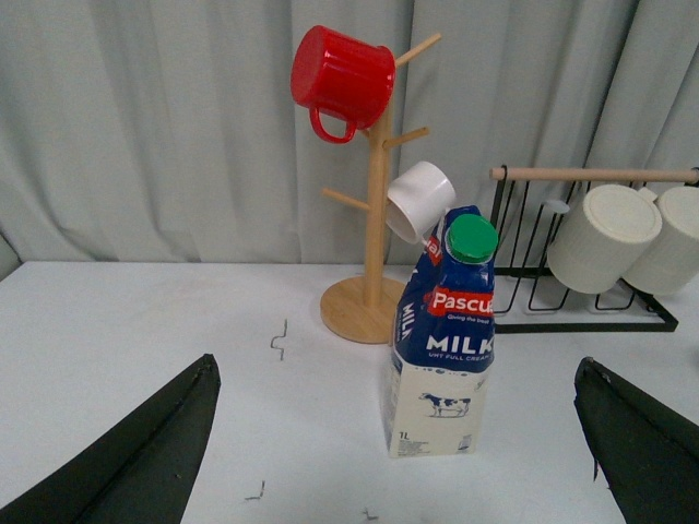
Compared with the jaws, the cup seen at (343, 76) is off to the left.
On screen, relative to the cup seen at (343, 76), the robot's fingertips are lower.
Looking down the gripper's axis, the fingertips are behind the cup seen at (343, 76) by 0.31 metres.
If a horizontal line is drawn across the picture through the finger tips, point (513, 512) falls below it.
